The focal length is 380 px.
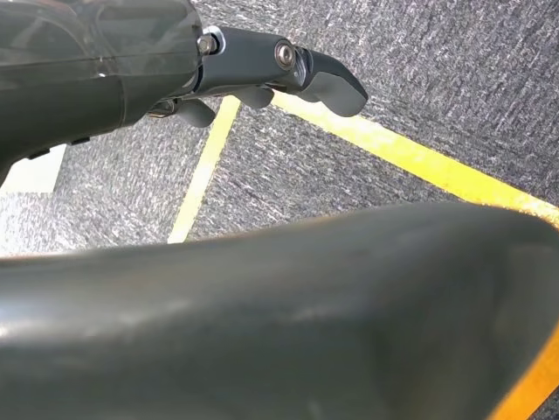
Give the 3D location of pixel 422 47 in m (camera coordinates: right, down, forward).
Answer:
(0.219, -0.250, 0.601)

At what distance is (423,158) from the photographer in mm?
603

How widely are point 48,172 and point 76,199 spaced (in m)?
0.136

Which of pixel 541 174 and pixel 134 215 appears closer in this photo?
pixel 541 174

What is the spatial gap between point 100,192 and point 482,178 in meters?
0.868

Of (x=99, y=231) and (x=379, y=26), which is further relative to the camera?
(x=99, y=231)

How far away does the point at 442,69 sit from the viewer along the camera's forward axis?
589 millimetres

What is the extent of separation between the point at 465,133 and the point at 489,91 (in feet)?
0.211

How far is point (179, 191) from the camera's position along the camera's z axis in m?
0.857

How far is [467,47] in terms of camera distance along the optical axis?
22.53 inches

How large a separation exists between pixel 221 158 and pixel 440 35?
1.448 ft

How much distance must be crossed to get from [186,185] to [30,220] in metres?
0.637

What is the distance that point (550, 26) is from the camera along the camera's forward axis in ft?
1.731

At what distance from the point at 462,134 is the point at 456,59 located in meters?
0.112

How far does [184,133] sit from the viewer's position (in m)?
0.844

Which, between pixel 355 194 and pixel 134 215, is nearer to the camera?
pixel 355 194

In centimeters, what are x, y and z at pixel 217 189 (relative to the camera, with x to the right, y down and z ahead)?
(-13.3, -4.3, 79.4)

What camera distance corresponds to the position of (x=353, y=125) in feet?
2.134

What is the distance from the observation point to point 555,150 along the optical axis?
53.0cm

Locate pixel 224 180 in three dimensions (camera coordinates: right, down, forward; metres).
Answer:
(-0.115, -0.061, 0.784)

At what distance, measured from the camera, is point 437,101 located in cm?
59.3
